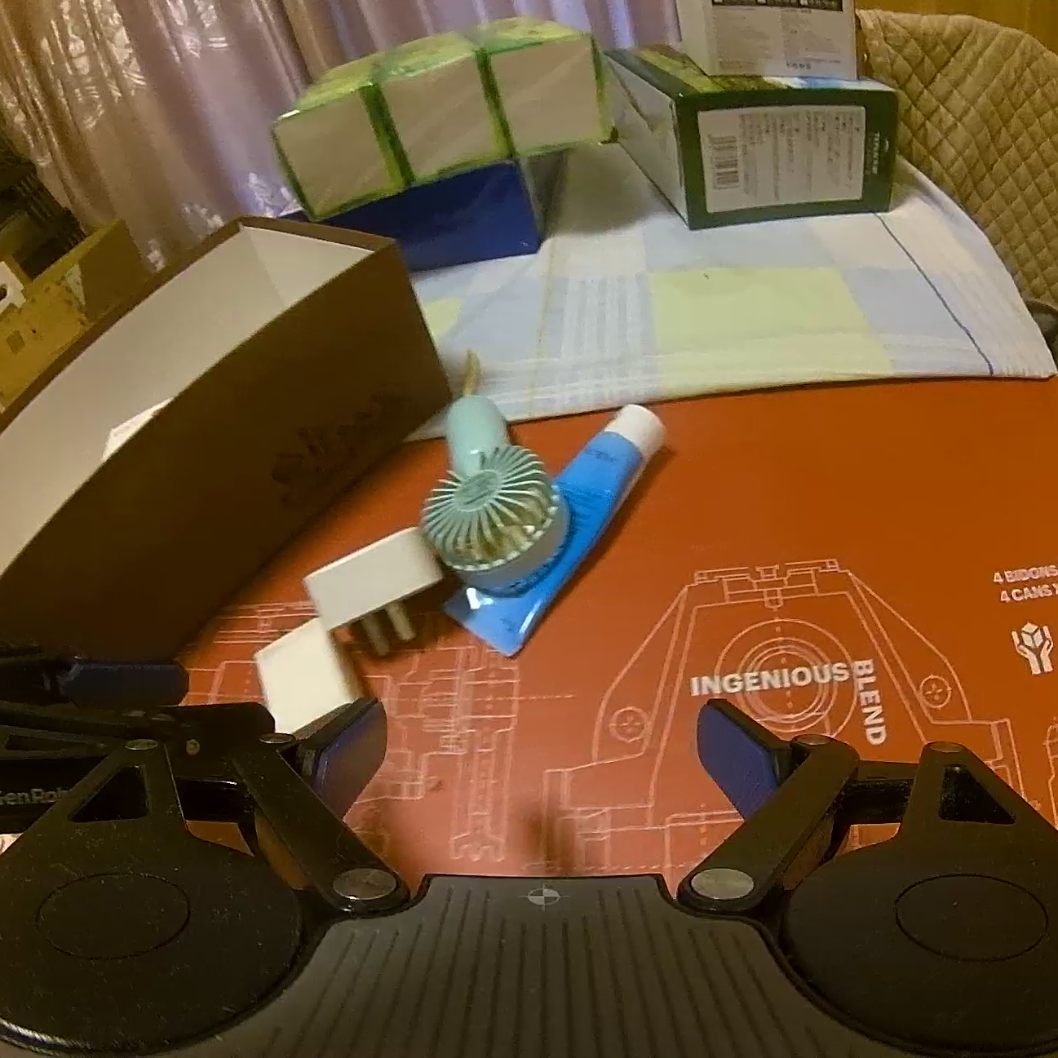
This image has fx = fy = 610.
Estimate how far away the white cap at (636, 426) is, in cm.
30.5
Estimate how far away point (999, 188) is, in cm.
47.9
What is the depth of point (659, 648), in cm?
25.5
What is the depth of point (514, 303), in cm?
42.2
